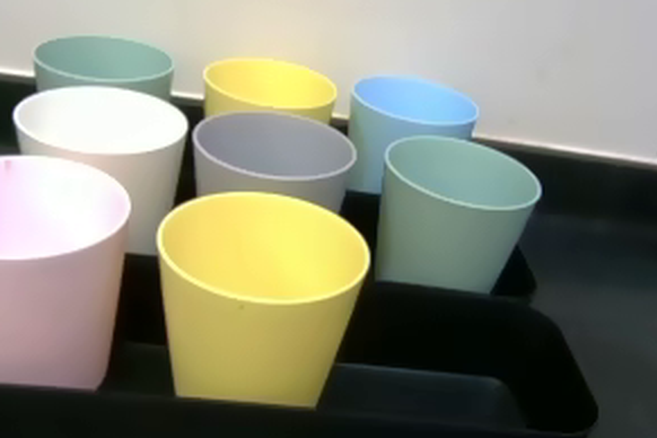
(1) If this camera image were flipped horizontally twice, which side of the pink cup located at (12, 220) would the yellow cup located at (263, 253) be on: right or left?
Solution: right
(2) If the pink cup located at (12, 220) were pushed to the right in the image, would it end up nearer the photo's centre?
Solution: yes
